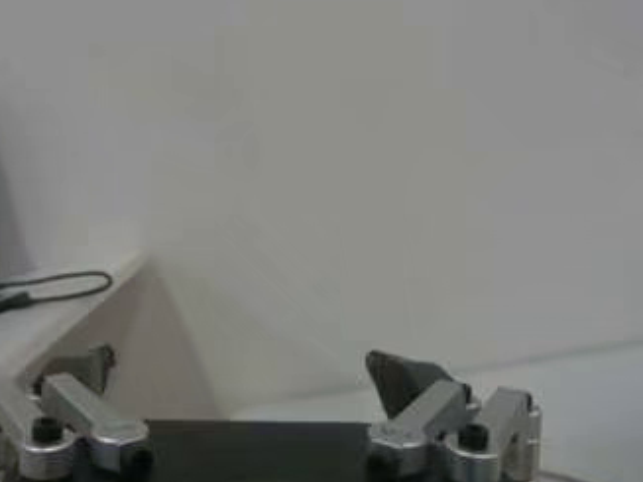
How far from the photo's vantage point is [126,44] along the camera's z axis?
70.3 cm

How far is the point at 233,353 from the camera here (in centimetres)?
76.9

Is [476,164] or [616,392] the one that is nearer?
[616,392]

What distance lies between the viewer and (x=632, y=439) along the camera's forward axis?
1.881 ft

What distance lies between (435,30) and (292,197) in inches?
9.06

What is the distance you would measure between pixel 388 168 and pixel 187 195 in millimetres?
227

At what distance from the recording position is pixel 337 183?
71.9 cm

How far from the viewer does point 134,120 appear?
72.0 cm

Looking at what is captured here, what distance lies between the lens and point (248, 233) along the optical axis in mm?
738

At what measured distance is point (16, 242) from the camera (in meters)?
0.76

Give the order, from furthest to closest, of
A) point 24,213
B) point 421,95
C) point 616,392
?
point 24,213
point 421,95
point 616,392

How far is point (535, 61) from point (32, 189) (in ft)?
1.91

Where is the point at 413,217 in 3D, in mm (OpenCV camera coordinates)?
(96, -26, 720)

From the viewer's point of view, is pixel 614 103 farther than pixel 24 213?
No

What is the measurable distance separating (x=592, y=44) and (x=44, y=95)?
596 mm

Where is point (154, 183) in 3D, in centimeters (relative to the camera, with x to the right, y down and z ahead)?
(-19.6, -6.6, 73.4)

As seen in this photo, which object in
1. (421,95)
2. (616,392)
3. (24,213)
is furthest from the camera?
(24,213)

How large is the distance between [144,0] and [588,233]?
53.5 centimetres

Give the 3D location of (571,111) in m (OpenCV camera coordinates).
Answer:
(0.247, -0.132, 0.689)

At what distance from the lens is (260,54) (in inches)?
27.43

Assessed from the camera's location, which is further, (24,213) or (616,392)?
(24,213)

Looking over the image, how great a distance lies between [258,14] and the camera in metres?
0.69

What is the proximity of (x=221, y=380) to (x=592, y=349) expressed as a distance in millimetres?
405
